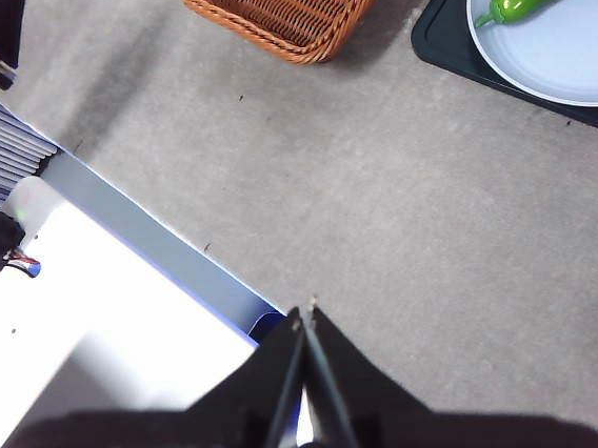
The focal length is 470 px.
Input: What distance is the grey table located at (402, 239) from the camera at?
Output: 393 mm
Input: What's the z-distance of point (324, 82) from the camera?
Output: 459 mm
Input: depth from camera for point (484, 194)
Output: 379 mm
Input: Please tell me the depth of point (585, 189) as seen from the camera.
Output: 353 mm
